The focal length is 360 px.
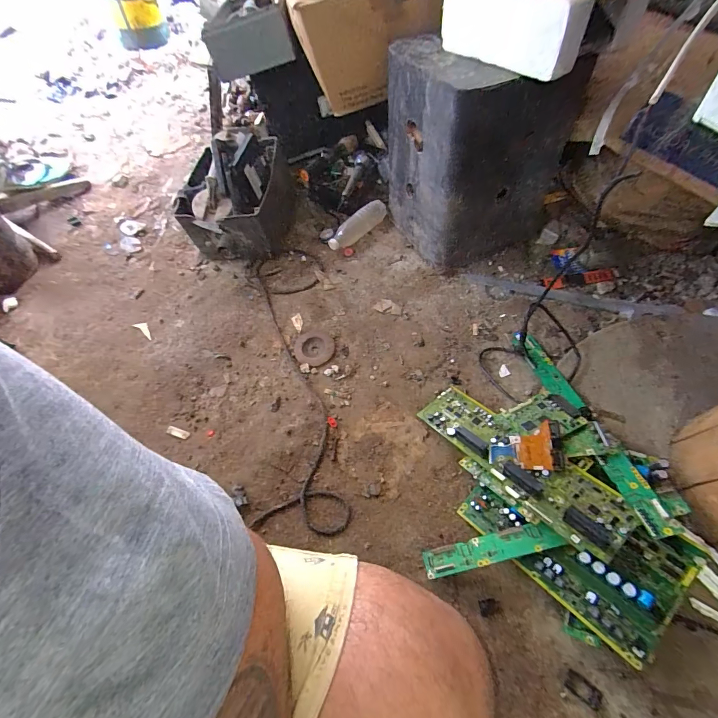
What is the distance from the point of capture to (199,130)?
4.210 feet

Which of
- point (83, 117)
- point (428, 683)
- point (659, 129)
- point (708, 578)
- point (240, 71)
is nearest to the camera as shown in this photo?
point (428, 683)

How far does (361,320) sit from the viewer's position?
2.924ft

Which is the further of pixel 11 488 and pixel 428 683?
pixel 428 683

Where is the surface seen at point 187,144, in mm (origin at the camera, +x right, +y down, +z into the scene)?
(-581, -726, 1224)

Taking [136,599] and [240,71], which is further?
[240,71]

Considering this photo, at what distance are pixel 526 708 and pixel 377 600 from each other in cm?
53.0

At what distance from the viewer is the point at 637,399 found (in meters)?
0.70

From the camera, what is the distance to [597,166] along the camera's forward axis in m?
0.88

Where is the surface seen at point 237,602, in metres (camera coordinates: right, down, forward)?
(-0.051, 0.102, 0.151)

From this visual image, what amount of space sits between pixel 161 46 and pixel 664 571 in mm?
2359

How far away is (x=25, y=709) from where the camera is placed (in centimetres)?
9.4

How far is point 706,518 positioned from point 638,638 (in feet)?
0.75

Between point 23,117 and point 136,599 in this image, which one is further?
point 23,117

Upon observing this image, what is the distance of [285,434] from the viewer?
2.449 feet

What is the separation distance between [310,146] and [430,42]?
0.59m

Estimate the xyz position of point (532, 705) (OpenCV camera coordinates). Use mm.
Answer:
(248, 496, 517)

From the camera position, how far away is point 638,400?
70.1 cm

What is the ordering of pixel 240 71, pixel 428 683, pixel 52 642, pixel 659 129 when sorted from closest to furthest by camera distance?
pixel 52 642 < pixel 428 683 < pixel 659 129 < pixel 240 71

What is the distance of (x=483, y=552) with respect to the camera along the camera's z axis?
58.6cm

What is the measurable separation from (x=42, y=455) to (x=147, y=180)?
4.506ft

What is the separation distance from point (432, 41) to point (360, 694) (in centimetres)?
100.2

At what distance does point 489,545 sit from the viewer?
1.929 feet
